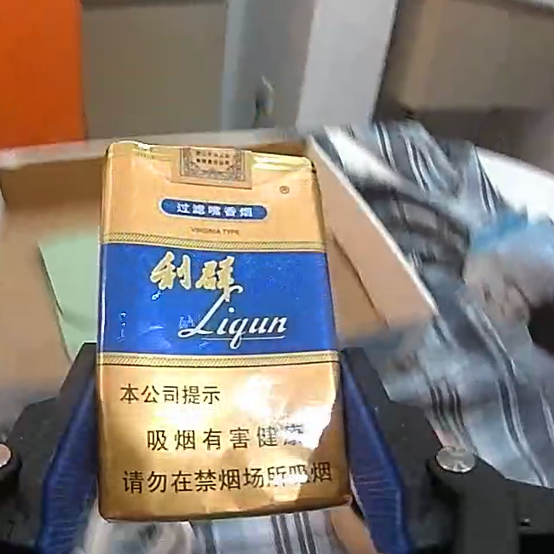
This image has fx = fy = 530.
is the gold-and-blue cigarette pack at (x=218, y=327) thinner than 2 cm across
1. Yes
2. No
2. No
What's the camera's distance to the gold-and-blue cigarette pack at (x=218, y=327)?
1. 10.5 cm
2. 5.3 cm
1. 10.5 cm
